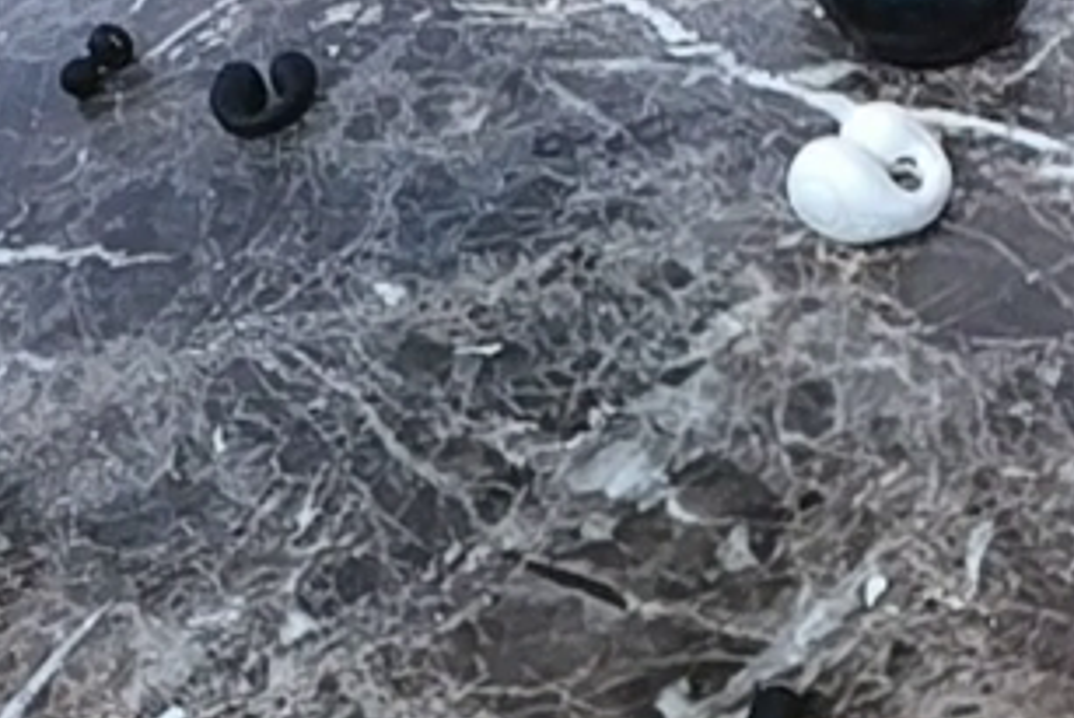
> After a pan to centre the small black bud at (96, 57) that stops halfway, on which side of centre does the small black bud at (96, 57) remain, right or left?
Left
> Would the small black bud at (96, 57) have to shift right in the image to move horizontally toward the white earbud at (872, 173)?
Yes
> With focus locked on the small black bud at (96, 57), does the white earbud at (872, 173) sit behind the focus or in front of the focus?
In front of the focus
